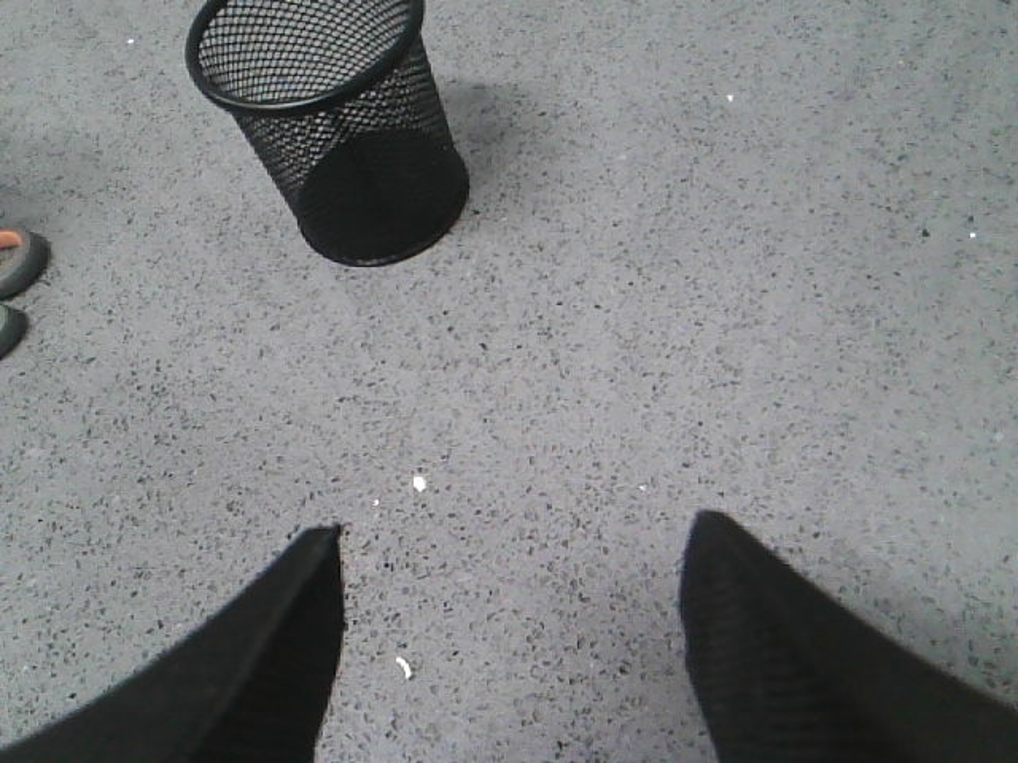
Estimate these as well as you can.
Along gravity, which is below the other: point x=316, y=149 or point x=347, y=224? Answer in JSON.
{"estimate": "point x=347, y=224"}
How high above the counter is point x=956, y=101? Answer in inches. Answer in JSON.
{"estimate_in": 0.0}
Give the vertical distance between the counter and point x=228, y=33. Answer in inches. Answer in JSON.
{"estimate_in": 3.4}
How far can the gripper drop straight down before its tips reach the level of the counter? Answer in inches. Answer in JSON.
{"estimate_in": 6.0}
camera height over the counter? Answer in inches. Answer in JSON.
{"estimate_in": 10.6}
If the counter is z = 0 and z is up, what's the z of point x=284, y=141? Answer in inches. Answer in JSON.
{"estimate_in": 3.1}
